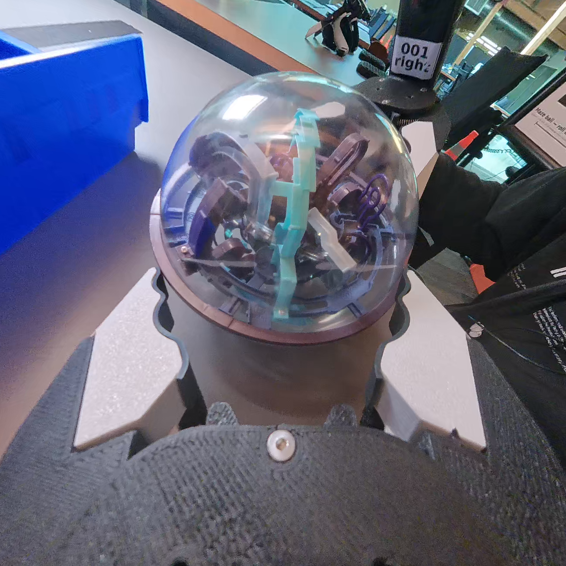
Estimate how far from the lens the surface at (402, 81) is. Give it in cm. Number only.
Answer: 22.8
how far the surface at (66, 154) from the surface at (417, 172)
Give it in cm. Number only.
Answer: 25.9
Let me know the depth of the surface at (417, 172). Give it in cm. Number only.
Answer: 17.2
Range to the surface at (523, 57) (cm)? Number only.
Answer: 73.5
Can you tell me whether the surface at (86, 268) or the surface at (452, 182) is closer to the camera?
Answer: surface at (86, 268)
